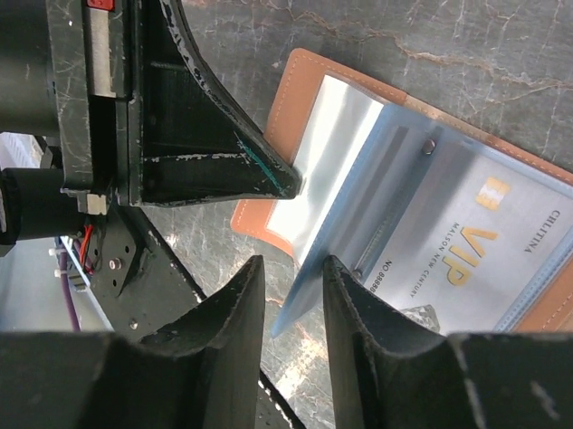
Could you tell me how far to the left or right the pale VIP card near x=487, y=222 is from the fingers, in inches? My estimate is 3.1 inches to the right.
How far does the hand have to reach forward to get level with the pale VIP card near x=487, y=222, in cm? Around 1.9 centimetres to go.
